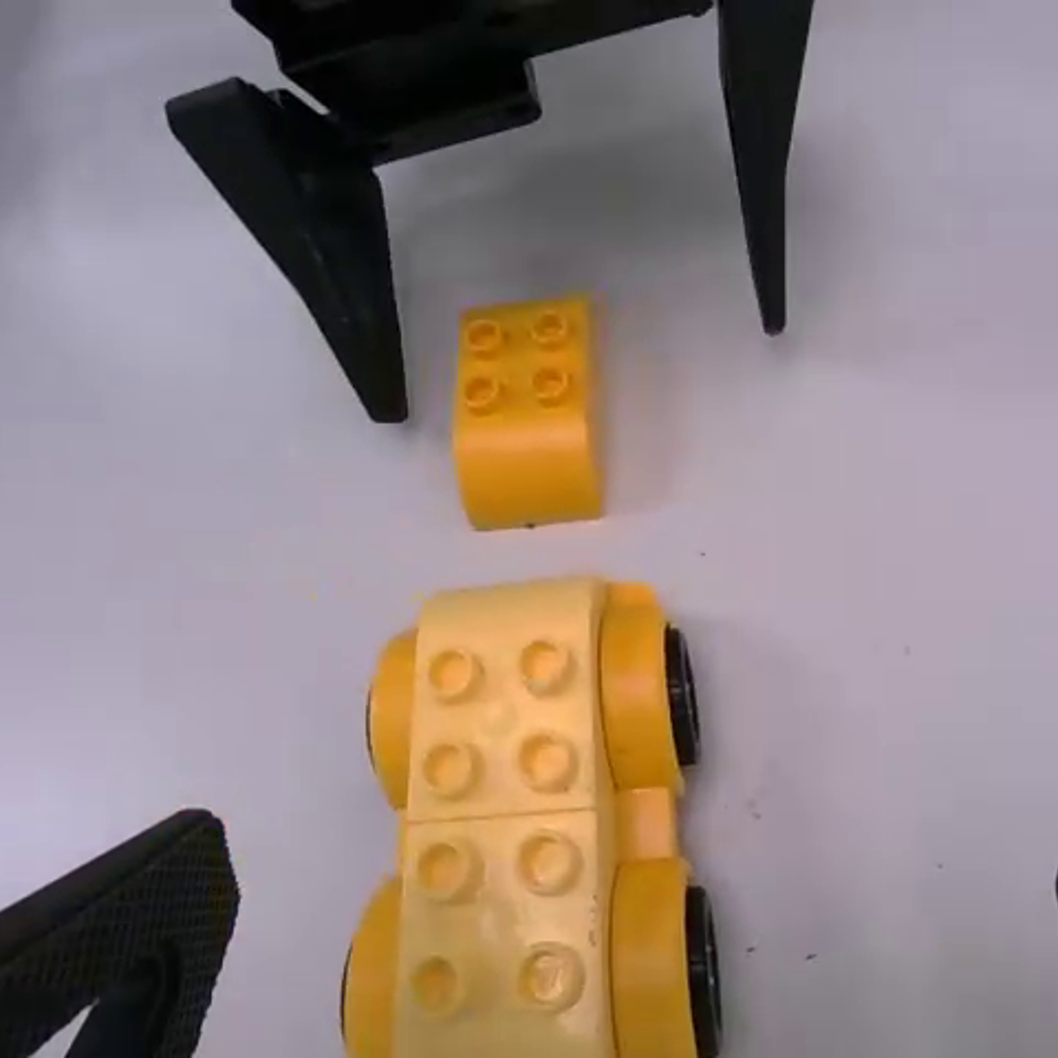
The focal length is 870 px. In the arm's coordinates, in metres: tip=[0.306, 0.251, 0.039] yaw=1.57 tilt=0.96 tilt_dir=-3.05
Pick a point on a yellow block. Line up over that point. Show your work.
Yellow block: pixel (525, 395)
Going straight down, the gripper lands at: (688, 902)
Offset right in the image ≈ -0.034 m
Offset up in the image ≈ 0.109 m
Image right, in the arm's axes = (cos(yaw), sin(yaw)) = (cos(1.57), sin(1.57)) = (0.001, 1.000)
Image up, in the arm's axes = (-sin(yaw), cos(yaw)) = (-1.000, 0.001)
Move = offset right × image right + offset up × image up = -0.034 × (0.001, 1.000) + 0.109 × (-1.000, 0.001) = (-0.109, -0.034) m
New position = tip + move = (0.306, 0.251) + (-0.109, -0.034) = (0.197, 0.217) m
Distance to move = √((-0.109)² + (-0.034)²) = 0.114 m
Lined up before moving (within 0.02 m)? 0.114 ≥ 0.02, so no
